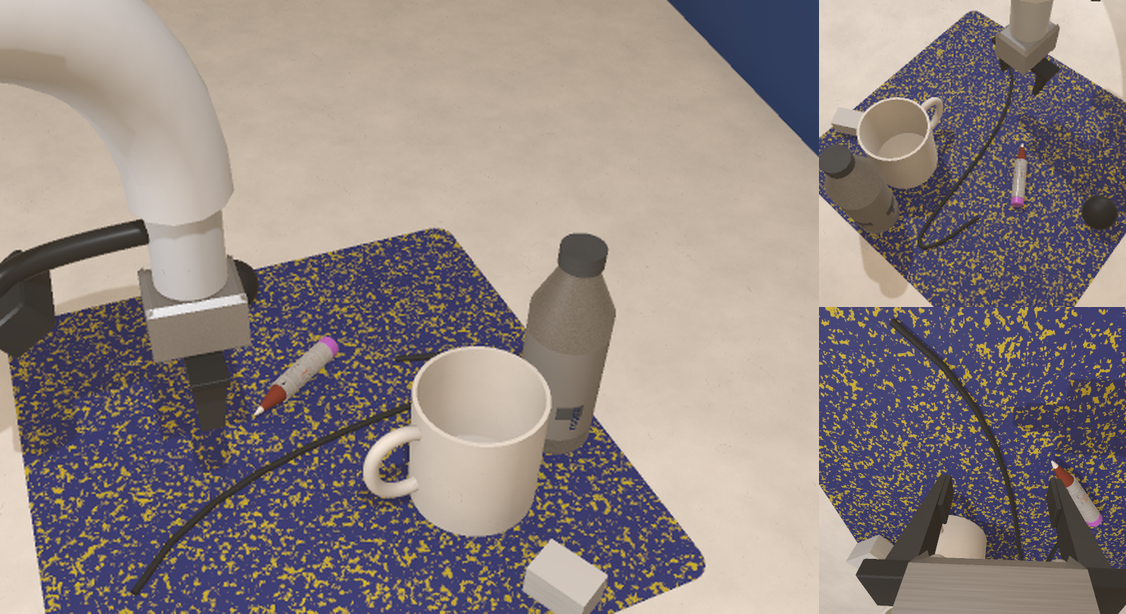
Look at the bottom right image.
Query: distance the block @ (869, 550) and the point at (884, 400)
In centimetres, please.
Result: 18cm
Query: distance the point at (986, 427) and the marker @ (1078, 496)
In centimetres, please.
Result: 11cm
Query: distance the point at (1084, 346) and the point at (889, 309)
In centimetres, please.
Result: 13cm
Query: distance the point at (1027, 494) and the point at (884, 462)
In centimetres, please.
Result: 14cm
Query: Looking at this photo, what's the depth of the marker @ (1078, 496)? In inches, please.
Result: 8in
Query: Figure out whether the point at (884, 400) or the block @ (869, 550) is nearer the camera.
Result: the point at (884, 400)
